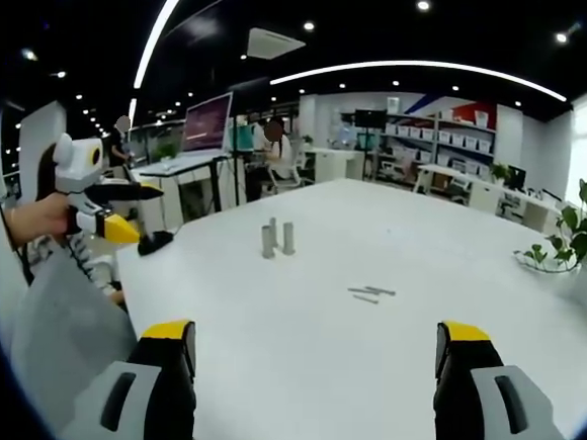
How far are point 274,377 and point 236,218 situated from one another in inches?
19.47

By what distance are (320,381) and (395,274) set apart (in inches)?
9.95

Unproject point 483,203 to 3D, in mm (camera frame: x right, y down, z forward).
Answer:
(2411, -248, 1933)

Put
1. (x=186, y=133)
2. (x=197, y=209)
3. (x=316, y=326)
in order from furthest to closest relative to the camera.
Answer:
(x=197, y=209) → (x=186, y=133) → (x=316, y=326)

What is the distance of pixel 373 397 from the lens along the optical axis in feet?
0.502

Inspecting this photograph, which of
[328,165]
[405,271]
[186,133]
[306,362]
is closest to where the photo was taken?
[306,362]

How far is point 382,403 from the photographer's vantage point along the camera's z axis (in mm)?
144

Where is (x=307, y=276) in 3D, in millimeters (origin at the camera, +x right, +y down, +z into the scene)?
(23, 100, 367)

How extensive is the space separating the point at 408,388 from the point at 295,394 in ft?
0.409

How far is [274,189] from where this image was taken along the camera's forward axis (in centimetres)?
258.9

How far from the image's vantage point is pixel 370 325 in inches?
9.98

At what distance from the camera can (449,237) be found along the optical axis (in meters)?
0.494

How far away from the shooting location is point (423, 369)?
170mm

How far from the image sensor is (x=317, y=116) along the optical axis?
6087 millimetres

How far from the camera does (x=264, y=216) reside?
63.7 cm

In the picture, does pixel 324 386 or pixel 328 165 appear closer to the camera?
pixel 324 386

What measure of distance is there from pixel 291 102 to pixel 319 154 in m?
3.666

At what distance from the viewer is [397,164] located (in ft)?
13.920

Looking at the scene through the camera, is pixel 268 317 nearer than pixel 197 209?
Yes

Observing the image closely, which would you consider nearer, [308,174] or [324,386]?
[324,386]

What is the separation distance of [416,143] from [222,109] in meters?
5.089

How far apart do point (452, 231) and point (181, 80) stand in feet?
16.770

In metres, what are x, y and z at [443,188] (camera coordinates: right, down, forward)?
(3.265, -0.735, 3.820)
